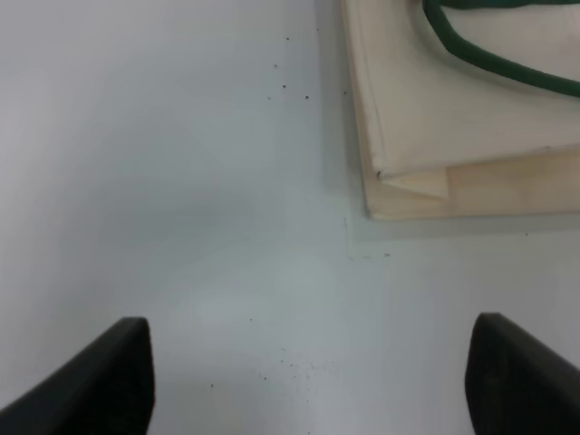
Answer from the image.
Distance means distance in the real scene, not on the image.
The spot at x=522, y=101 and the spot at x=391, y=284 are eighteen centimetres apart.
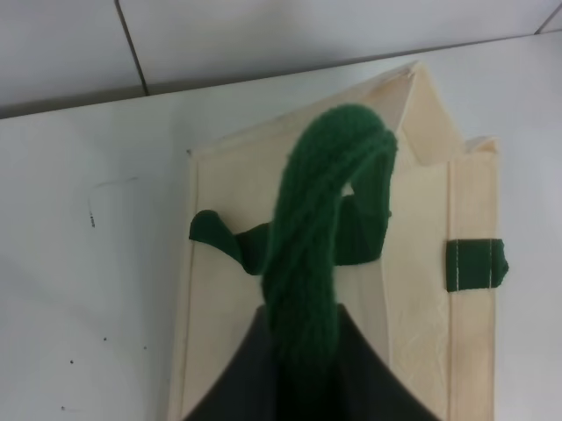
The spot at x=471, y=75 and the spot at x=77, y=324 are forty-three centimetres apart.
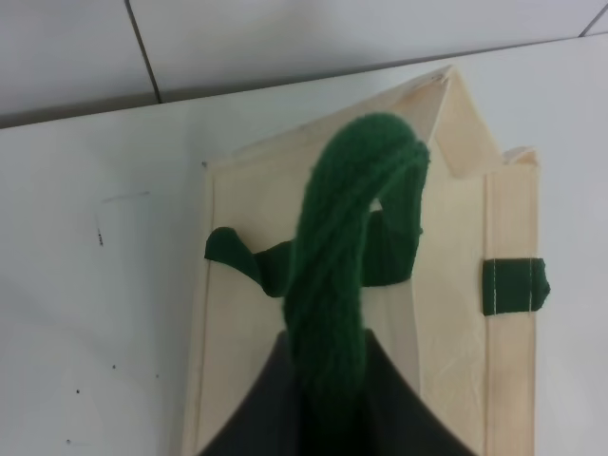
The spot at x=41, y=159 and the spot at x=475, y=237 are thirty-six centimetres apart.
